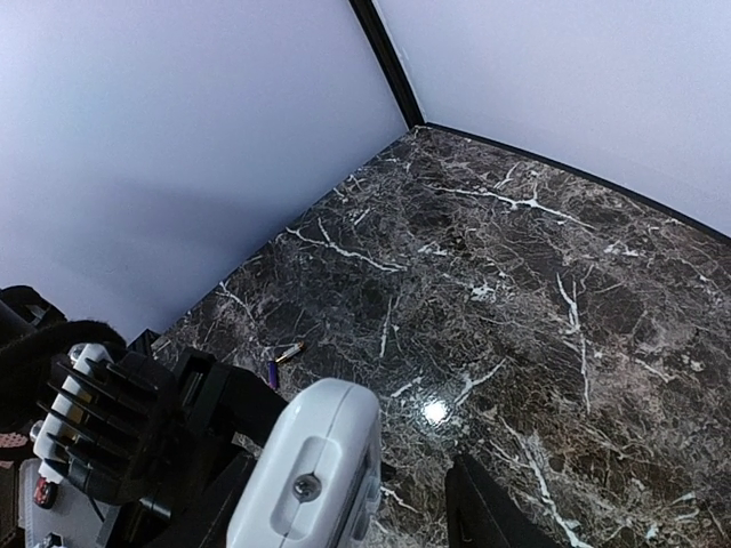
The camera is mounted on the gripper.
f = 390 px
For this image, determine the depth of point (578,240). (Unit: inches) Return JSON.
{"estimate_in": 17.0}
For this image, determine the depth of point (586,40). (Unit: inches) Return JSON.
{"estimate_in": 14.1}
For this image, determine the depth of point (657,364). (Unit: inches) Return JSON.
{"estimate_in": 11.8}
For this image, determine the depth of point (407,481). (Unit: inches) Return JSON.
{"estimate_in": 13.6}
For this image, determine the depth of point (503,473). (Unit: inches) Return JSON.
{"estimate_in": 3.2}
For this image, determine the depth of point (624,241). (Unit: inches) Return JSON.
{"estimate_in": 15.7}
